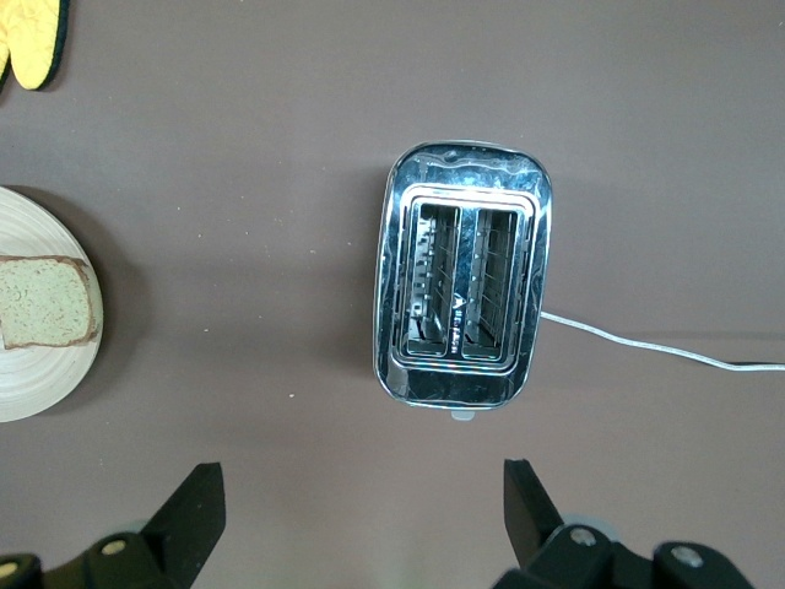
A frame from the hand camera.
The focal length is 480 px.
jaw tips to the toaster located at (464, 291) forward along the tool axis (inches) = 11
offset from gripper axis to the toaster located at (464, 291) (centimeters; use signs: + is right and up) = 8, 3
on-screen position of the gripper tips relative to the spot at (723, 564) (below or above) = above
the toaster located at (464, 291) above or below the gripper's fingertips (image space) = above
